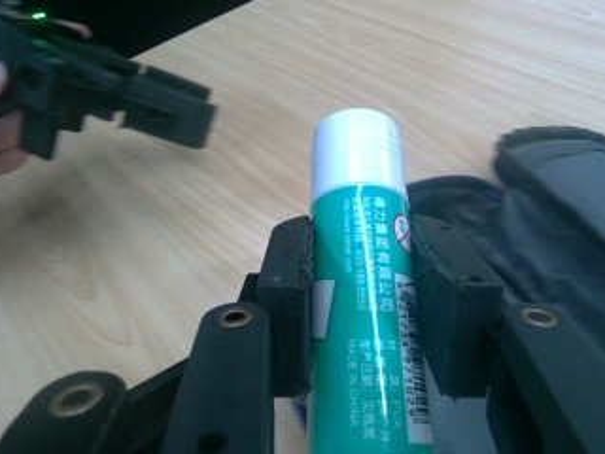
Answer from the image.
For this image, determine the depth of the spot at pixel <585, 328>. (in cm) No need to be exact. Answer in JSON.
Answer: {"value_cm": 17}
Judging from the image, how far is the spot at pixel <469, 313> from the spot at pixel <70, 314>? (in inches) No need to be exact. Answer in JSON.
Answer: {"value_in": 9}
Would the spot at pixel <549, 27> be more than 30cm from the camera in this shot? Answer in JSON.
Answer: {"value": true}
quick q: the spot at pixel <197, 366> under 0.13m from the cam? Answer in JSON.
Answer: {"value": true}
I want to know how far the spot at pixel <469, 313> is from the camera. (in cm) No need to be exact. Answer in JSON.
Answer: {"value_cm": 6}
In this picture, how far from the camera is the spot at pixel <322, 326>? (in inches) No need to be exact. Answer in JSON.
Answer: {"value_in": 3}
